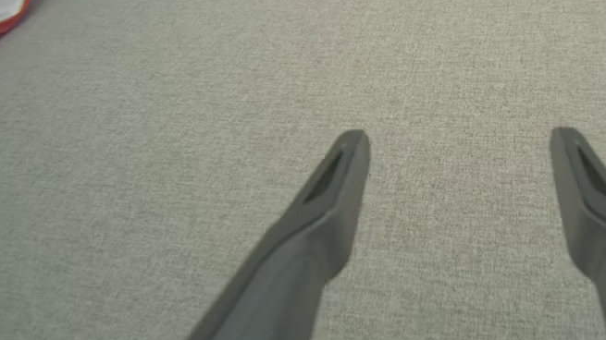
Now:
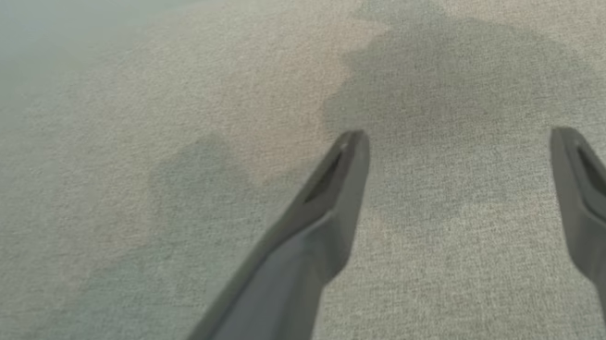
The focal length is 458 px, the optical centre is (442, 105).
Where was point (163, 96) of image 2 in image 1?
[236, 34]
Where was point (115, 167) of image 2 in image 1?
[176, 101]
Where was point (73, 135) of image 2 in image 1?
[136, 56]
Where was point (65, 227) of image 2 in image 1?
[114, 155]
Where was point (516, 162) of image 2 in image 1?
out of view
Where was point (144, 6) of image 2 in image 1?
out of view
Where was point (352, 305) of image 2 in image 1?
[430, 326]
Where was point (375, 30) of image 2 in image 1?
[476, 10]
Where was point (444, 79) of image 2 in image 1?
[556, 83]
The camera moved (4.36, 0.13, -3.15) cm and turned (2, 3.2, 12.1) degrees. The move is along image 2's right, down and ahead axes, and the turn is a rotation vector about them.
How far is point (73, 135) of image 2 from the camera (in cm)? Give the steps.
Match in image 1: (136, 56)
Lens distortion: too large to triangulate
Depth by eye ~ 33.9 cm
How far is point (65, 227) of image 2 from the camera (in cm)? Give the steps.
Match in image 1: (114, 155)
Lens distortion: too large to triangulate
Depth by eye ~ 26.9 cm
